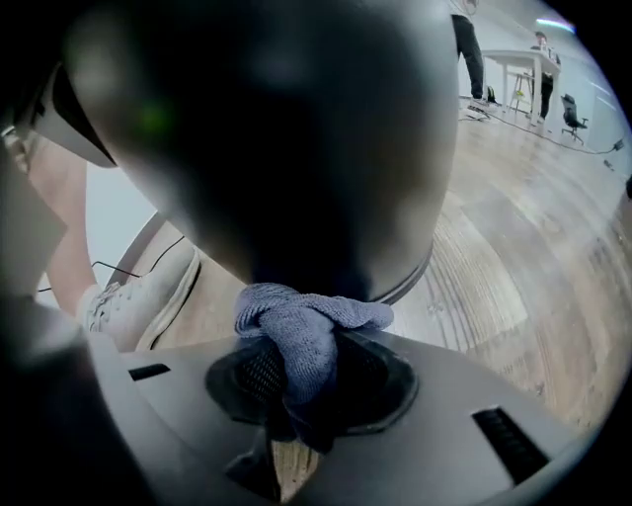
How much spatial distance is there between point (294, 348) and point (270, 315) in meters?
0.022

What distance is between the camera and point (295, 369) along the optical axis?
0.070 meters

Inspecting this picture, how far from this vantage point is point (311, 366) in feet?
0.238

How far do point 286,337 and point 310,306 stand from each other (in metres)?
0.021

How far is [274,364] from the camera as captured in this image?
73 mm

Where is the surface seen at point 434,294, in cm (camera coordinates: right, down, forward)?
(9.2, 3.3, 9.5)

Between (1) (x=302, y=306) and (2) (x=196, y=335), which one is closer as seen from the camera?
(1) (x=302, y=306)

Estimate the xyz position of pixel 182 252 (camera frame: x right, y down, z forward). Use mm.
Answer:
(-236, 2, 215)

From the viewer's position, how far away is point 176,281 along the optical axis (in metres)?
0.184

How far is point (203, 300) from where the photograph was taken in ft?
0.583

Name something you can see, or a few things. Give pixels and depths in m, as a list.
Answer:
- blue cloth (295, 321): 0.076 m

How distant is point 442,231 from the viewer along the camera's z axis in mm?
123

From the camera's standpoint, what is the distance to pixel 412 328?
91 millimetres

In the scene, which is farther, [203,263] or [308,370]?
[203,263]

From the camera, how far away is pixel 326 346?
0.268 ft

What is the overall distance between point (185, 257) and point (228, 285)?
11.6 centimetres

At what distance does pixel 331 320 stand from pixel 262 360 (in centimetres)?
4.6

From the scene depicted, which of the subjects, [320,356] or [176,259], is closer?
[320,356]
